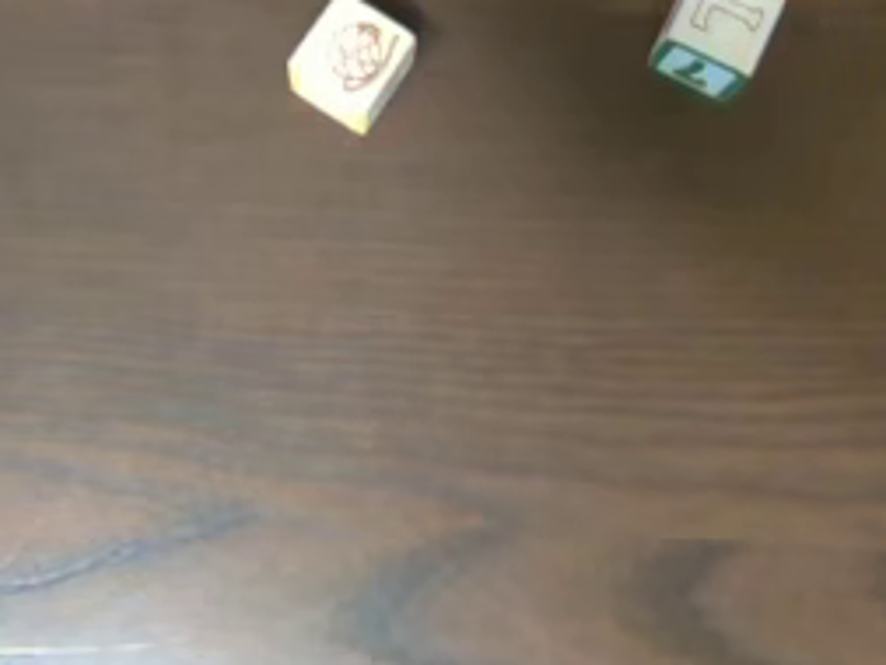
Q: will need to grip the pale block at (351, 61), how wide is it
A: 3.3 centimetres
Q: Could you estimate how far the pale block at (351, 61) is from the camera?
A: 36.2 centimetres
